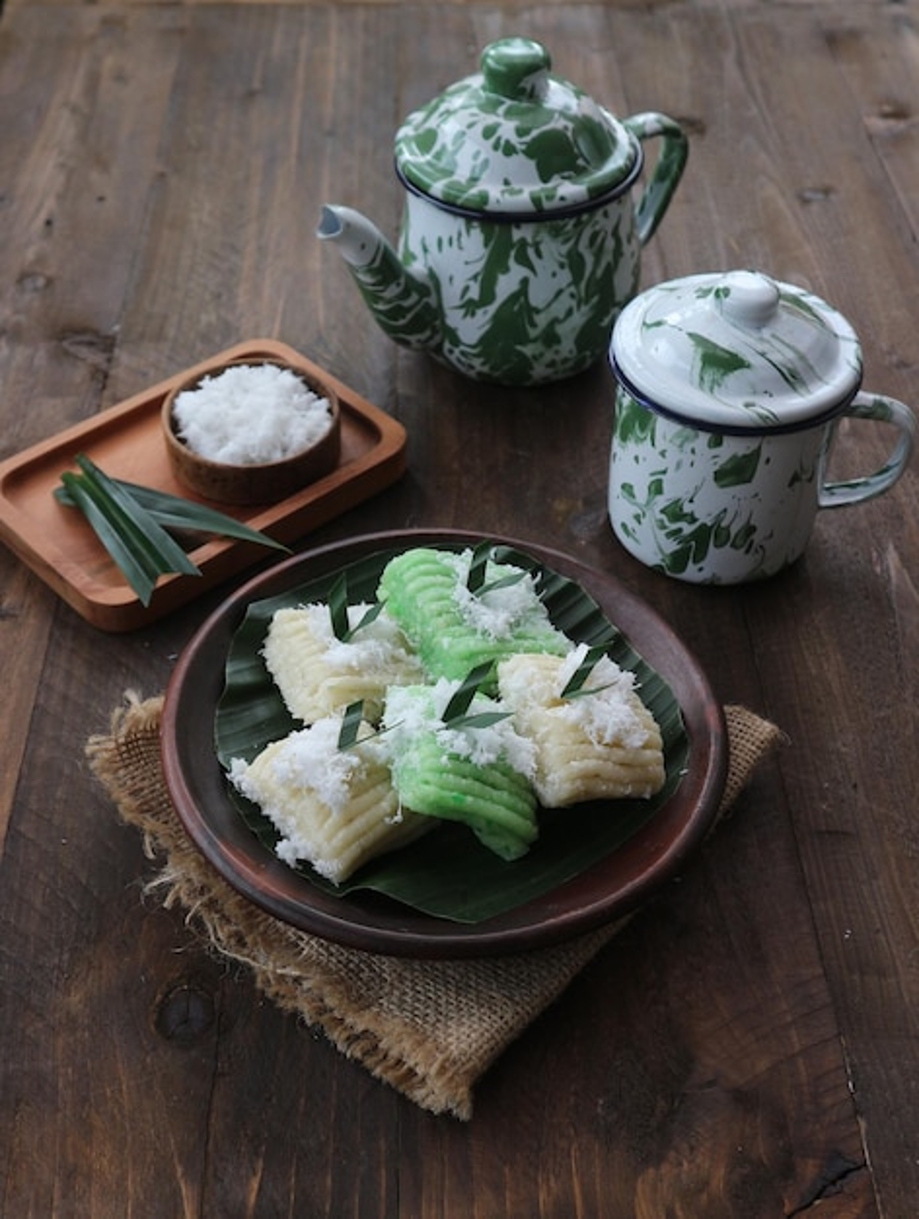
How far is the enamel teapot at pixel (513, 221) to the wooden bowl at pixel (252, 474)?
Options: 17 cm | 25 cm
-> 17 cm
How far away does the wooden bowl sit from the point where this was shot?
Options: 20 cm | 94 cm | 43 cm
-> 94 cm
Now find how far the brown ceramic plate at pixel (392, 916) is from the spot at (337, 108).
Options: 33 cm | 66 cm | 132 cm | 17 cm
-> 66 cm
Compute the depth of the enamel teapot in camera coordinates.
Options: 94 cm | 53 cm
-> 94 cm
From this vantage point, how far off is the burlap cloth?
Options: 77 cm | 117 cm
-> 77 cm
